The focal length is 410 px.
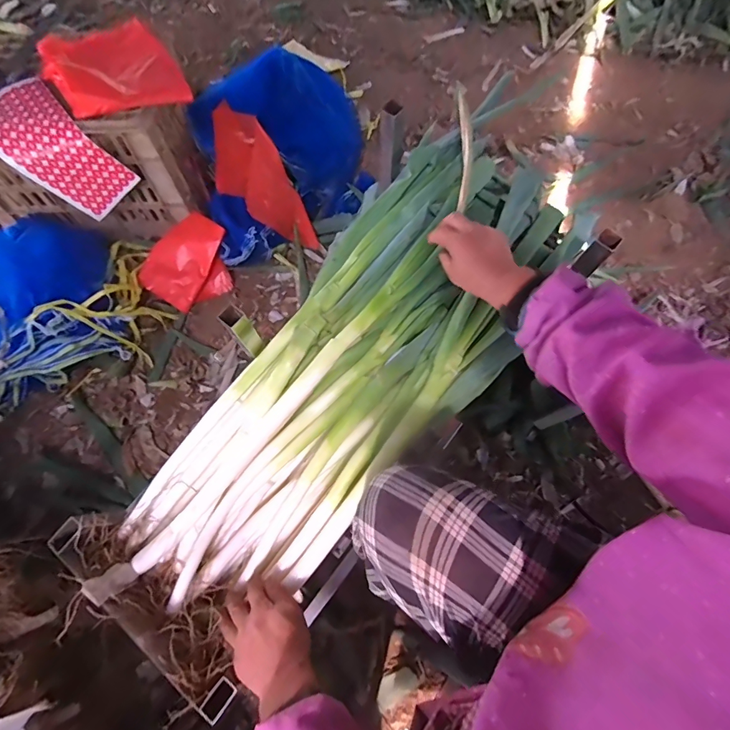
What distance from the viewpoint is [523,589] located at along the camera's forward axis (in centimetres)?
32.8

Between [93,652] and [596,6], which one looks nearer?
[93,652]

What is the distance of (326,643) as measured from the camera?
2.344ft

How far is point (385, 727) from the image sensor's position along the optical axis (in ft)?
2.258

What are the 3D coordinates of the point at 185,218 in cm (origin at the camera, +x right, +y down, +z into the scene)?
(-43.2, -35.2, 97.8)

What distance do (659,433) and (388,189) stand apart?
1.552 ft

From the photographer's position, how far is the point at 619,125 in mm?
1302

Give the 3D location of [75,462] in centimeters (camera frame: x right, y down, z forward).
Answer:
(-60.8, 20.4, 85.3)

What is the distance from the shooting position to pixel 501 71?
1288 millimetres

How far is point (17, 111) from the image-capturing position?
2.627 ft

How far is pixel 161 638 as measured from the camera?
0.483m

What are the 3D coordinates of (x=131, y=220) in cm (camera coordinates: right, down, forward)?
(-57.7, -35.6, 100.6)

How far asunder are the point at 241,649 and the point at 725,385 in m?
0.531

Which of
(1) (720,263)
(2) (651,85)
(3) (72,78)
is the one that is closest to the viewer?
(3) (72,78)

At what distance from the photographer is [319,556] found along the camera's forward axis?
0.541m

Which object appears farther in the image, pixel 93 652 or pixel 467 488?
pixel 93 652

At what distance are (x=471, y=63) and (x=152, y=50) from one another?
1104 millimetres

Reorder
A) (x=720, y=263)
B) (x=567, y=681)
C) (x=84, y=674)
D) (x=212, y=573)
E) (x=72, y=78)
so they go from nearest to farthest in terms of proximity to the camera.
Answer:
1. (x=567, y=681)
2. (x=212, y=573)
3. (x=84, y=674)
4. (x=72, y=78)
5. (x=720, y=263)

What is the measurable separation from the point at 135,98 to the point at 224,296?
422 mm

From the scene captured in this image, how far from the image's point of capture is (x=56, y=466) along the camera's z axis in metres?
0.847

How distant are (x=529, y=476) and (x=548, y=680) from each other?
23.92 inches

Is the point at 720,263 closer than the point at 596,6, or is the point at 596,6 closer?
the point at 720,263

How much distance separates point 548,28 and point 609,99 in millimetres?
385
